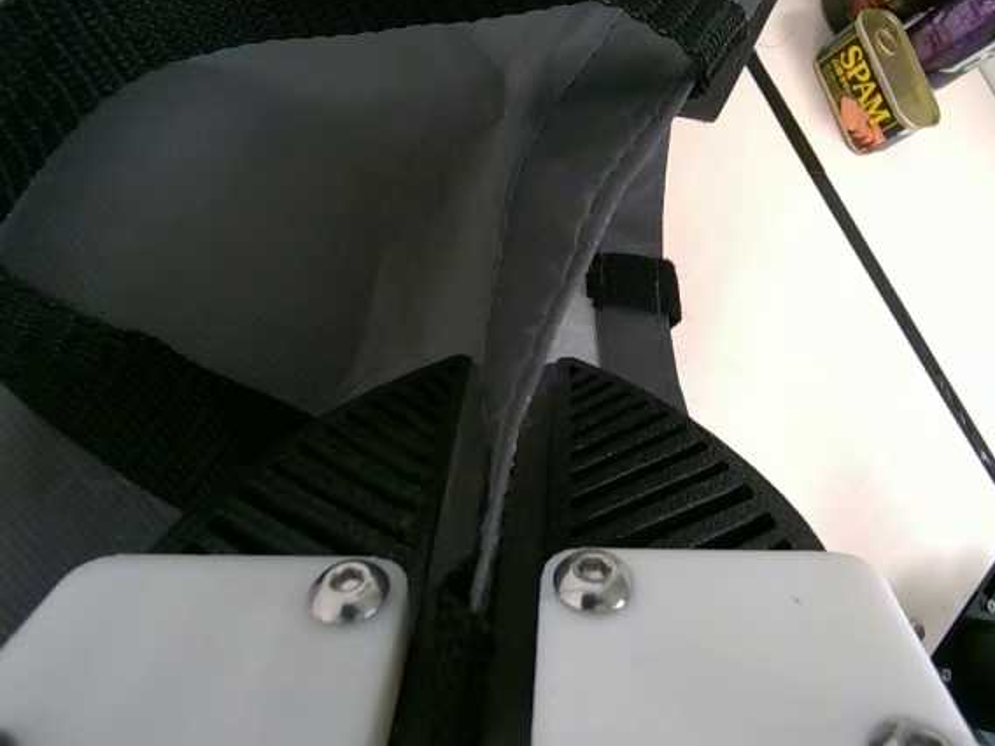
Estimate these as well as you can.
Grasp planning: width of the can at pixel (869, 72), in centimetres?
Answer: Something like 6.5 centimetres.
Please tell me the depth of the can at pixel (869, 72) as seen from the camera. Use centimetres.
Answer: 46.4 centimetres or so.
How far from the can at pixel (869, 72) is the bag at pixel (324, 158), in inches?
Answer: About 15.7 inches apart.
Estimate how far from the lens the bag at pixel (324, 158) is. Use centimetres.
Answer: 21.1 centimetres from the camera.
